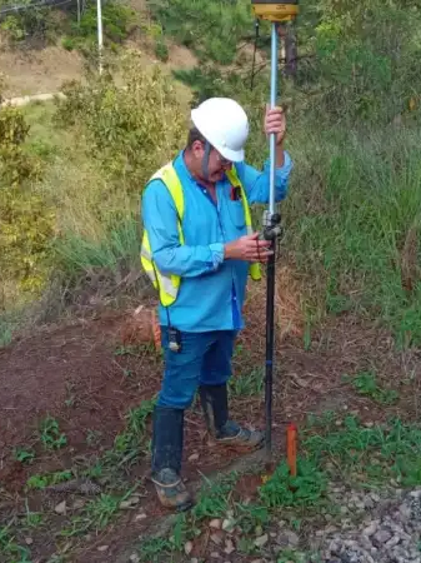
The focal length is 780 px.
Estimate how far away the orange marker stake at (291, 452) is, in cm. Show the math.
Edge pixels: (291, 422), (291, 476)
True size ≈ 25.0 cm
Size in the image = 476 − 422 = 54 px
Distance = focal length × true size ÷ size in the image = 780 × 25.0 ÷ 54 = 361.1 cm
